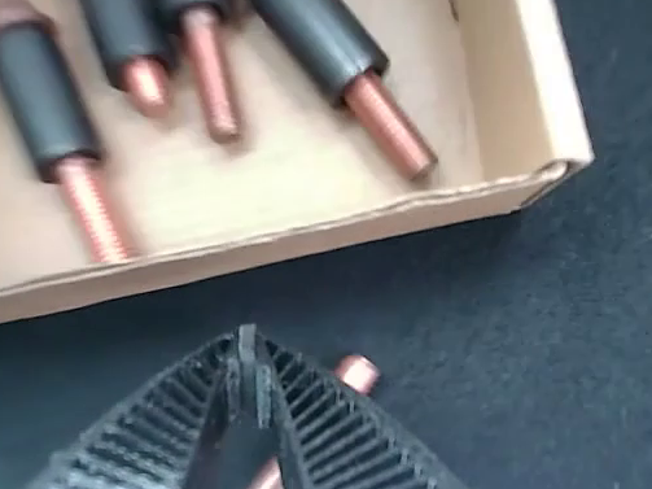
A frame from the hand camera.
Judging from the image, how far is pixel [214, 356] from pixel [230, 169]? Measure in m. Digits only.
0.054

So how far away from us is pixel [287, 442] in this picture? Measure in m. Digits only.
0.097

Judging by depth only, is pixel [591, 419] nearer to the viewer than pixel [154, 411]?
no

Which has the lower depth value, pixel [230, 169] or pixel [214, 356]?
pixel [214, 356]

